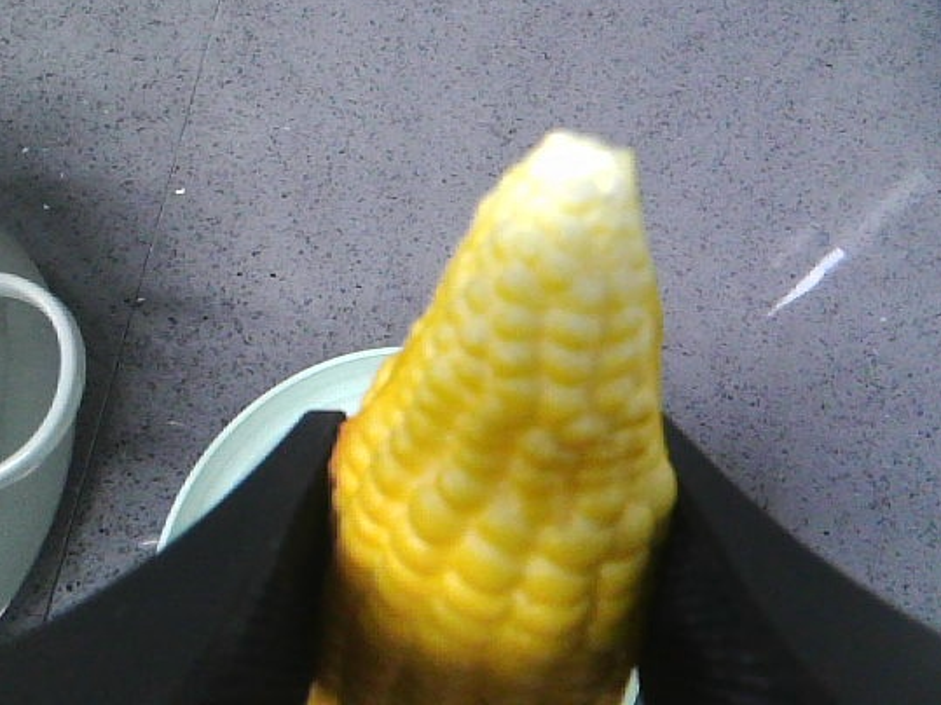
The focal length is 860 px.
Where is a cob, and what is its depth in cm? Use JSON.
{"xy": [501, 473], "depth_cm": 8.5}
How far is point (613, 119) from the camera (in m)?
0.469
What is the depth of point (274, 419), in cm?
37.3
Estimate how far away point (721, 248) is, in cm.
44.6
